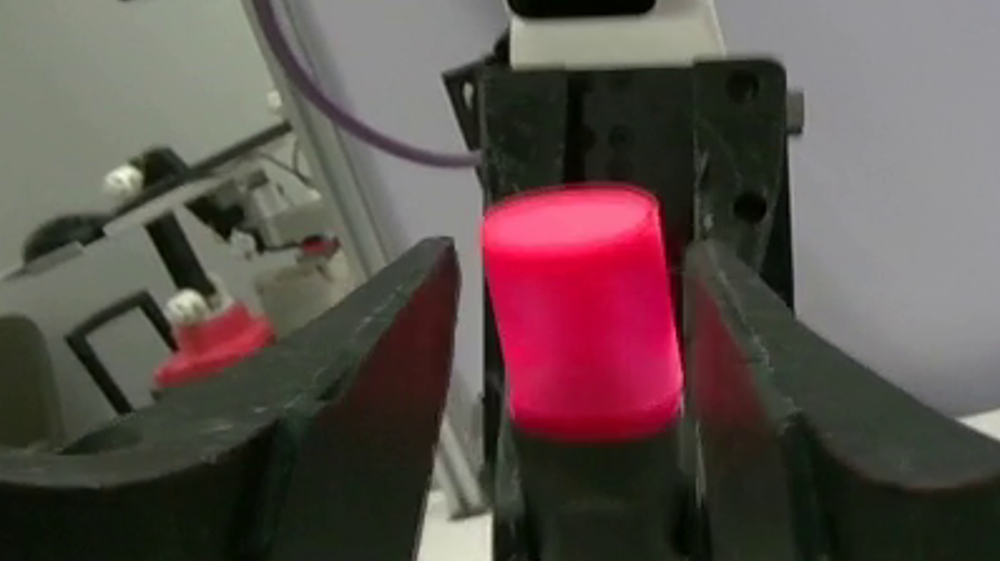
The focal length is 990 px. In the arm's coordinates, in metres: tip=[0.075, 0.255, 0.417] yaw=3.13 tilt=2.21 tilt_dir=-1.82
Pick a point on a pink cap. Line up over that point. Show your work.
Pink cap: pixel (576, 270)
Going straight down, the gripper lands at: (640, 472)
Offset right in the image ~ 0.003 m
Offset up in the image ~ -0.013 m (measured parallel to the ground, though from here the point appears above the landing spot)
Image right, in the arm's axes = (cos(yaw), sin(yaw)) = (cos(3.13), sin(3.13)) = (-1.000, 0.012)
Image up, in the arm's axes = (-sin(yaw), cos(yaw)) = (-0.012, -1.000)
Move = offset right * image right + offset up * image up = 0.003 * (-1.000, 0.012) + (-0.013) * (-0.012, -1.000) = (-0.003, 0.013) m
Goal = tip + move = (0.075, 0.255) + (-0.003, 0.013) = (0.072, 0.268) m
Distance to move = sqrt((-0.003)**2 + 0.013**2) = 0.013 m
Lined up to begin with (within 0.02 m)? 0.013 < 0.02, so yes
